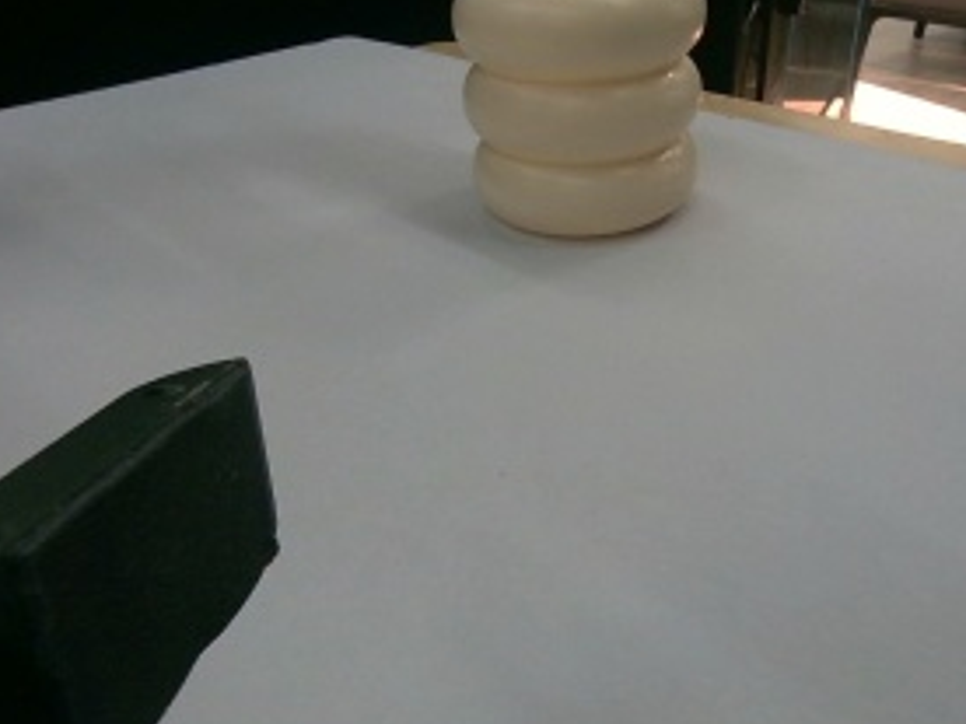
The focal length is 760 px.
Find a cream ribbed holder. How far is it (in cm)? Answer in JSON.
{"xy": [582, 75], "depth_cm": 28.8}
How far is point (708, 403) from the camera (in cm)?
23.6
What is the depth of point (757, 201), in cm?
36.4
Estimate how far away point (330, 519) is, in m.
0.201
